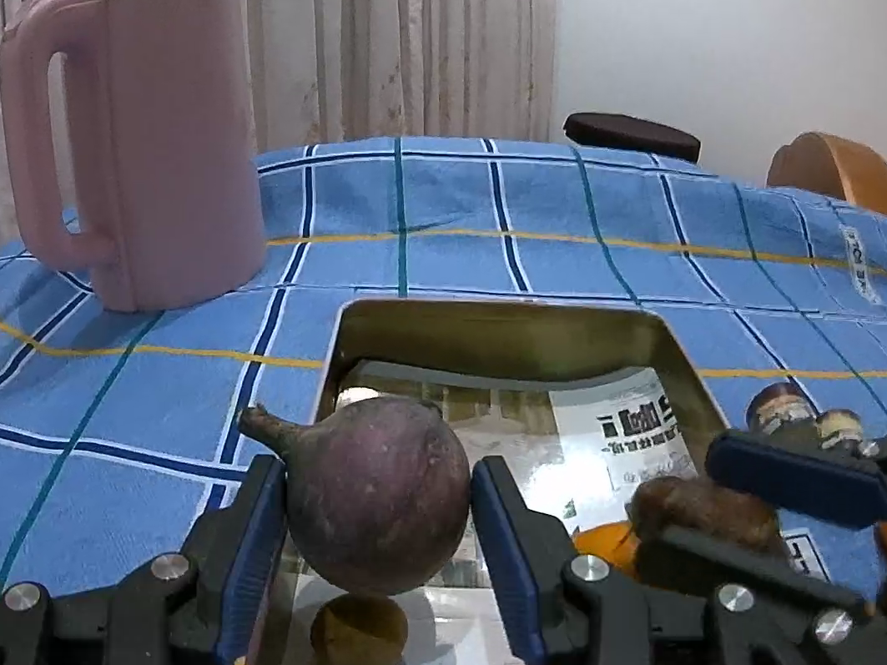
> Using a depth slice that isolates whichever of the pink jug and the large purple fruit at (380, 475) is nearer, would the slice contain the large purple fruit at (380, 475)?
A: yes
B: no
A
> Under the rule 'ignore the pink jug unless it is the nearer of it and the large purple fruit at (380, 475) to the lens', is the pink jug ignored?
A: no
B: yes
B
> Suppose a gust pushed the large purple fruit at (380, 475) rightward in the camera's view. Would that bring it nearer to the pink jug side to side?
A: no
B: yes
A
> Which direction, right or left from the camera's perspective, does the pink jug travel if someone pushes it directly toward the large purple fruit at (380, 475)?
A: left
B: right
B
> If the pink jug were tagged 'large' and the large purple fruit at (380, 475) tagged 'small', would the tags be wrong?
A: no
B: yes
A
> Holding which one near the lens would let the robot see less of the scene, the large purple fruit at (380, 475) or the pink jug?
A: the large purple fruit
B: the pink jug
B
